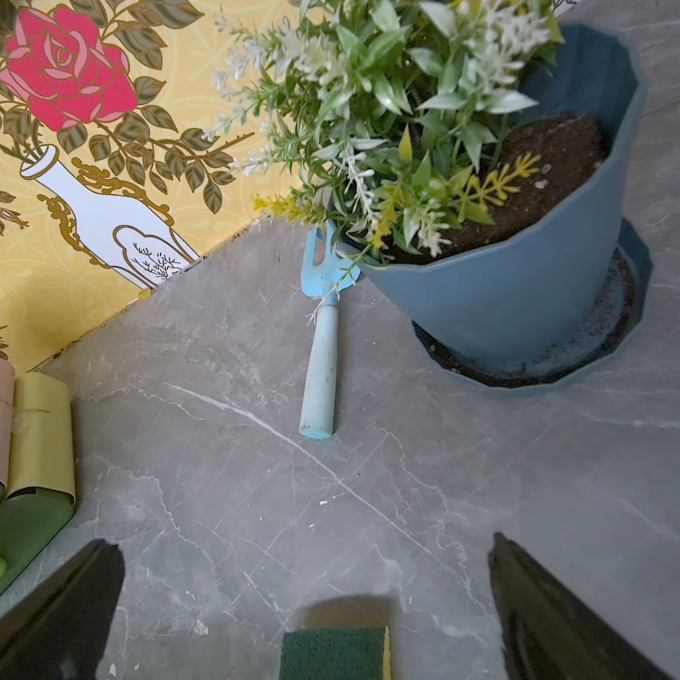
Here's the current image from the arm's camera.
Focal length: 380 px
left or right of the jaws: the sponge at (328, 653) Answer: Right
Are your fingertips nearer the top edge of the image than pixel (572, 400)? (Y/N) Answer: N
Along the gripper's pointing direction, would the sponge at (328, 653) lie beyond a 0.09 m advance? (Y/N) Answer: N
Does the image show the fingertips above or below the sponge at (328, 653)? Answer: Above
